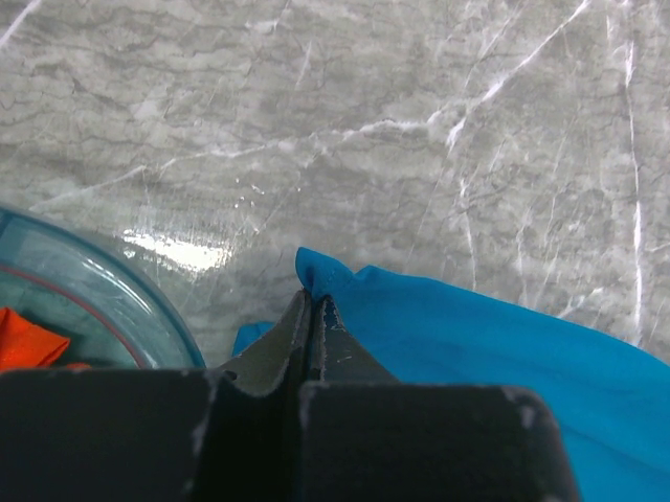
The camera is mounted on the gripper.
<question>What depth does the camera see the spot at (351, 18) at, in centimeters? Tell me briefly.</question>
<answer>The spot at (351, 18) sits 23.1 centimeters from the camera.</answer>
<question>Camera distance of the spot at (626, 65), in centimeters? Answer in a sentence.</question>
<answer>In this image, the depth of the spot at (626, 65) is roughly 27.5 centimeters.</answer>
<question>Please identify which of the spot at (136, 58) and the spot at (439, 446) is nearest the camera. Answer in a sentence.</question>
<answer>In the comparison between the spot at (136, 58) and the spot at (439, 446), the closer to the camera is the spot at (439, 446).</answer>
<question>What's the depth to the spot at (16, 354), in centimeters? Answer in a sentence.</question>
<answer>In this image, the depth of the spot at (16, 354) is roughly 16.4 centimeters.</answer>
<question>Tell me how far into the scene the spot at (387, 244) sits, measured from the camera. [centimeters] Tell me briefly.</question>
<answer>The camera depth at the spot at (387, 244) is 22.9 centimeters.</answer>
